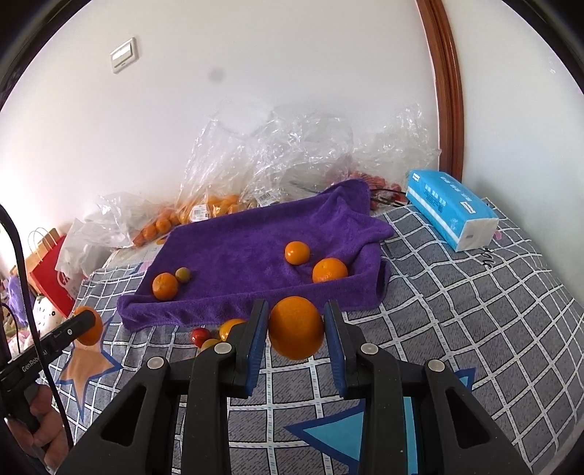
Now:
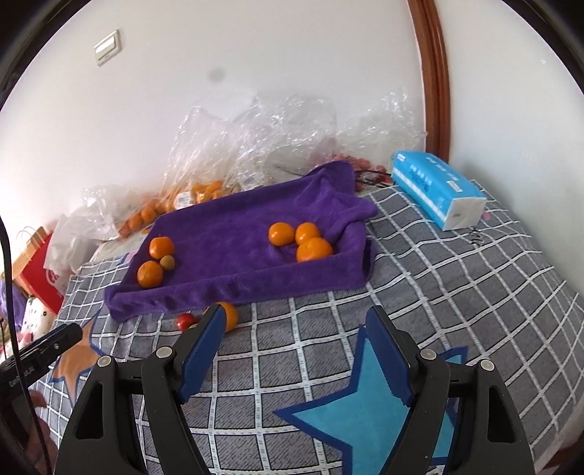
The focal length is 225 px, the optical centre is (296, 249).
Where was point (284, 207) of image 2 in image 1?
[300, 224]
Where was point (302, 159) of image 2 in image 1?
[318, 176]
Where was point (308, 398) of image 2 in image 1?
[319, 415]
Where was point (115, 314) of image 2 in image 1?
[128, 323]
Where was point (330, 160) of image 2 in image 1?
[346, 178]
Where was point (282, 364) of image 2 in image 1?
[295, 381]
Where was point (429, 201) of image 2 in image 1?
[443, 222]
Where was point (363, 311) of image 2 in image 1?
[376, 332]
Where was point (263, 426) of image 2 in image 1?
[274, 440]
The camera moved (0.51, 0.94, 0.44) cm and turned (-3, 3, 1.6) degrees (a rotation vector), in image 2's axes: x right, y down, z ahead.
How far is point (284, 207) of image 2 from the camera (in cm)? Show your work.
In image 1: (300, 224)
Lens distortion: small
Without the rotation = (300, 224) rotated by (3, -3, -1.6) degrees = (287, 212)
Disparity in y = 212 - 207 = 5 px, too small to triangulate
Depth ≈ 37.7 cm
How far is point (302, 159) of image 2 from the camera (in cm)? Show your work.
In image 1: (318, 176)
Lens distortion: small
Without the rotation = (318, 176) rotated by (3, -3, -1.6) degrees = (304, 163)
Disparity in y = 163 - 159 = 4 px, too small to triangulate
Depth ≈ 38.9 cm
